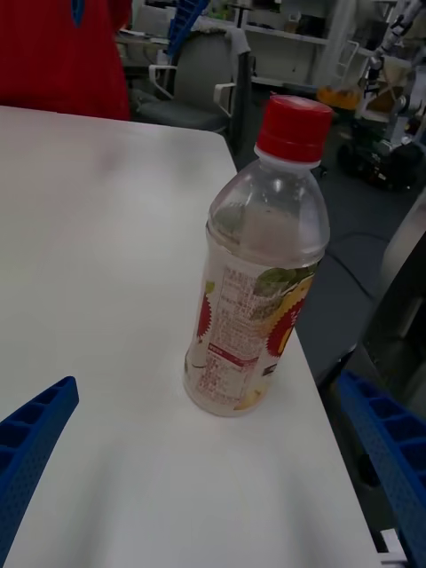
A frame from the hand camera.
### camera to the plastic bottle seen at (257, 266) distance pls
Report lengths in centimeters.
17.6 cm

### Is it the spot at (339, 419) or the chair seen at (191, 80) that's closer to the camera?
The spot at (339, 419)

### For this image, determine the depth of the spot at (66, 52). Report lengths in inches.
28.9 in

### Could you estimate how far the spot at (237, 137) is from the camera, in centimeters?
262.5 cm

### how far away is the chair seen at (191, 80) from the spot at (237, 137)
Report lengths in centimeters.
56.3 cm

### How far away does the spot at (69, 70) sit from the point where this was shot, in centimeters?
75.4 cm

